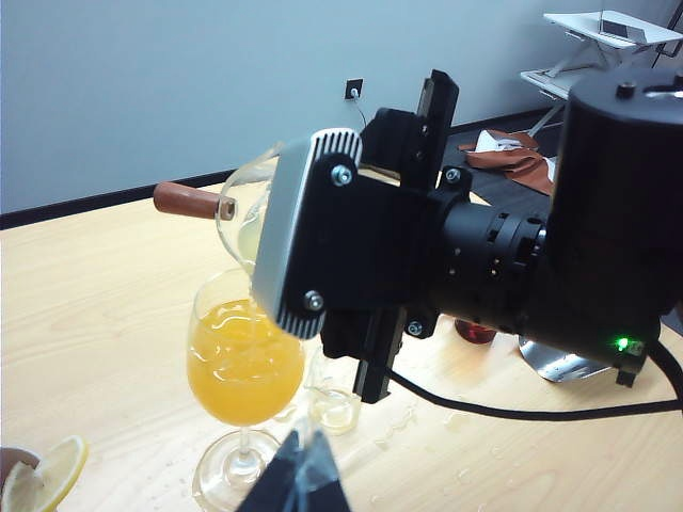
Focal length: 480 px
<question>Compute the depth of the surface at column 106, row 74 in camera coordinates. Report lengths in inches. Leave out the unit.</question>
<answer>65.0</answer>
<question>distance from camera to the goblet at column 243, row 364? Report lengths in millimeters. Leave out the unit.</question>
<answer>287</answer>
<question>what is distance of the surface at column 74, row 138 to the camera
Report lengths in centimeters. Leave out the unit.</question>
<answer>172.1</answer>
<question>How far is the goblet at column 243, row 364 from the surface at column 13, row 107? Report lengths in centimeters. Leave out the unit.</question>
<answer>170.4</answer>
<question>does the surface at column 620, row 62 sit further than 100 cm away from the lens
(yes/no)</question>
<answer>yes</answer>
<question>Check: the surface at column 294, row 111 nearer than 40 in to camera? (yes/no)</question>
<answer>no</answer>
